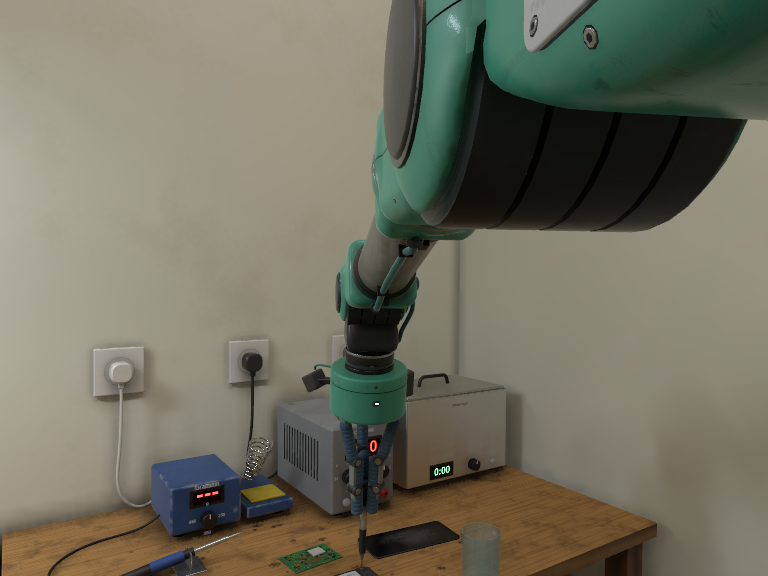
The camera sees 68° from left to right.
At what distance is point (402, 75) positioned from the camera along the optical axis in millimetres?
195

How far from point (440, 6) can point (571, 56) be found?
75 millimetres

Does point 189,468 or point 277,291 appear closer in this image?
point 189,468

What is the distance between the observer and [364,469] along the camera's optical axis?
0.779m

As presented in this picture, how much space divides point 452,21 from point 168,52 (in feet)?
3.446

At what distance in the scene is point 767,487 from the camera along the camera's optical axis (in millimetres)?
870

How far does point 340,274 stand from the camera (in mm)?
700

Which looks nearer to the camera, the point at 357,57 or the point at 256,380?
the point at 256,380

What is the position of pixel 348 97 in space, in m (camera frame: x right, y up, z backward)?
(-0.079, 0.424, -1.269)

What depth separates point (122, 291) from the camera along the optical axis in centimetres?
102.1

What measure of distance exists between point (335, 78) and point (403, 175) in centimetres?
112.0

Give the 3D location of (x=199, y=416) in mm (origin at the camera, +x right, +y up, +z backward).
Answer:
(-357, -248, -1101)

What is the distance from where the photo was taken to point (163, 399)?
1064mm

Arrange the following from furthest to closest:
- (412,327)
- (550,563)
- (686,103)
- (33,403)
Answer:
(412,327) → (33,403) → (550,563) → (686,103)

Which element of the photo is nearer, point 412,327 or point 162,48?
point 162,48

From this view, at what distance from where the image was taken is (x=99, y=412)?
1004 mm

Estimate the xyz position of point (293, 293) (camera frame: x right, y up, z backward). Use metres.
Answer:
(-0.191, -0.012, -1.205)

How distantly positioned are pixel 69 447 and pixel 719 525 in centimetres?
109.5

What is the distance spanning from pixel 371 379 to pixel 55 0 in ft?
2.759

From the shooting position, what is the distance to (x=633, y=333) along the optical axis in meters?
1.055

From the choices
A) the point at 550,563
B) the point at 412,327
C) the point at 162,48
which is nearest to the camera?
the point at 550,563

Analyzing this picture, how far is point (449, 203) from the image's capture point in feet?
0.640

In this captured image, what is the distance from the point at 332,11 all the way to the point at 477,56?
1.212m
